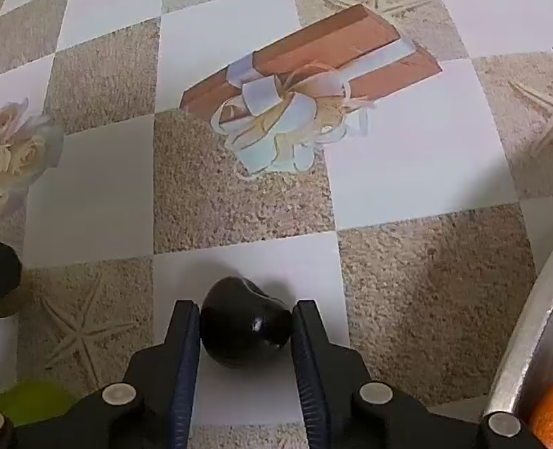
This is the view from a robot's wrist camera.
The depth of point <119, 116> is 17.9 cm.
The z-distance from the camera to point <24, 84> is 20.2 cm.
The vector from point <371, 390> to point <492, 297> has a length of 7.0 cm.
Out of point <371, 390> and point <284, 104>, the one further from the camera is point <284, 104>.
